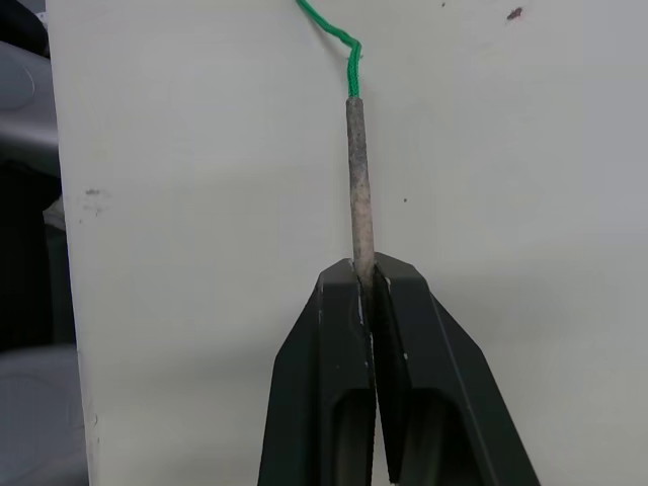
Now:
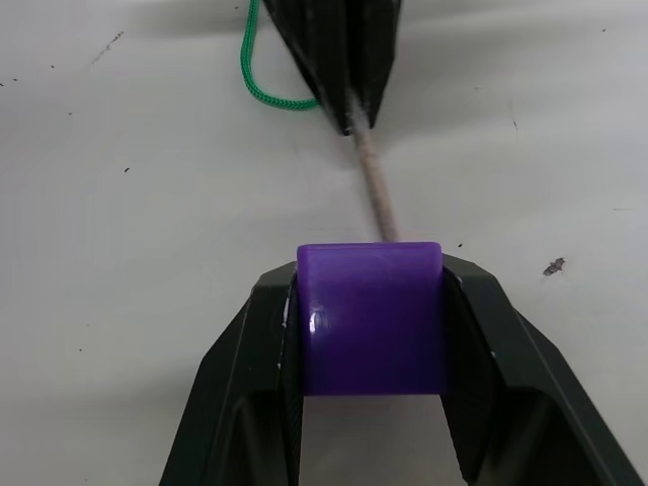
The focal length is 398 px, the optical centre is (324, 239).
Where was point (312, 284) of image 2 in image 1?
moved
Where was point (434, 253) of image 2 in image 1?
moved
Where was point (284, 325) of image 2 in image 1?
on the gripper
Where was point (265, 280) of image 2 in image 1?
on the gripper
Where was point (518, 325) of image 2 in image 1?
on the gripper
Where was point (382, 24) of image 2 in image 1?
out of view
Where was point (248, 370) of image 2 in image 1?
on the gripper
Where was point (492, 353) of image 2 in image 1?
on the gripper
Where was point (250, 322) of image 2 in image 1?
on the gripper
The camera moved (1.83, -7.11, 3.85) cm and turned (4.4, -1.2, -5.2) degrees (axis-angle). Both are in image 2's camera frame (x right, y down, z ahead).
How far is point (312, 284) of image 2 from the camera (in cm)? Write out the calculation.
Match in image 1: it moved, so can't triangulate
Depth: about 7.8 cm
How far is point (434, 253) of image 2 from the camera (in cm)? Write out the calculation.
Match in image 1: it moved, so can't triangulate
Depth: about 7.8 cm
